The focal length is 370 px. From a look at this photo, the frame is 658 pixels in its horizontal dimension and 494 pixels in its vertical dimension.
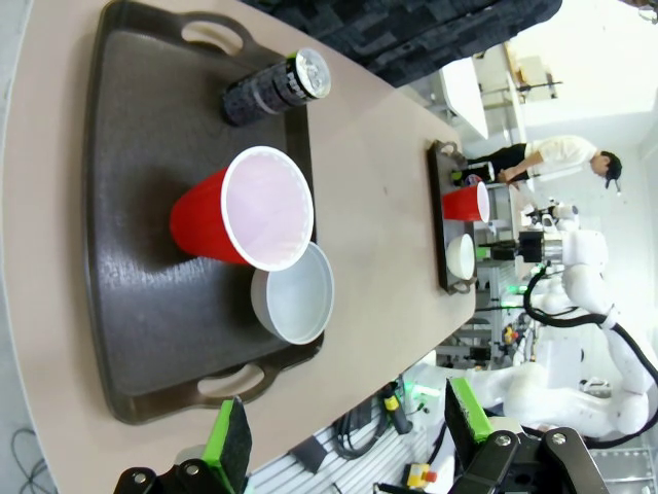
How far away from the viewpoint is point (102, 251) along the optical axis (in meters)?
0.289

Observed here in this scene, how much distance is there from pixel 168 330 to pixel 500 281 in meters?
2.578

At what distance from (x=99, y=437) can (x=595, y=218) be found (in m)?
4.700

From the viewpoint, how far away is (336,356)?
0.558 m

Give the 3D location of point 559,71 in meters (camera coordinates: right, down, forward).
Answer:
(2.759, -2.118, 3.314)

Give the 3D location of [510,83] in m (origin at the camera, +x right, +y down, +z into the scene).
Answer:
(1.966, -1.774, 3.245)

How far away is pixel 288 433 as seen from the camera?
1.517 ft

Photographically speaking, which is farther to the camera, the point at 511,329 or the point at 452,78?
the point at 511,329

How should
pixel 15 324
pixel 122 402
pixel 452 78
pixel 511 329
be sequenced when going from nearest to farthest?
pixel 15 324 < pixel 122 402 < pixel 452 78 < pixel 511 329

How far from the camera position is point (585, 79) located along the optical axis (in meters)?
3.105

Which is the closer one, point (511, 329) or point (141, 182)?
point (141, 182)

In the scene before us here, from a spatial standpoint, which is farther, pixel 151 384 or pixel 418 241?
pixel 418 241

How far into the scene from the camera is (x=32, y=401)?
0.221 metres

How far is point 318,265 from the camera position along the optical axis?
0.442m

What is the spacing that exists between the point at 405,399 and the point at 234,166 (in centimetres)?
93.8

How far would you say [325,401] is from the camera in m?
0.524

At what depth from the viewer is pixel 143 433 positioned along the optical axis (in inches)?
12.09

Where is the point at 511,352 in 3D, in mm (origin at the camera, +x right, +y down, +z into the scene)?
(1454, 742, 2530)

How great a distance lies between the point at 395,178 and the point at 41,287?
65.1cm

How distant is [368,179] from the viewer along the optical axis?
0.653 metres

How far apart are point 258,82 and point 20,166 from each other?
0.837ft

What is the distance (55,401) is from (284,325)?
0.856 feet

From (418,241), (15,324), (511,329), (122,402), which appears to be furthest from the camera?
(511,329)
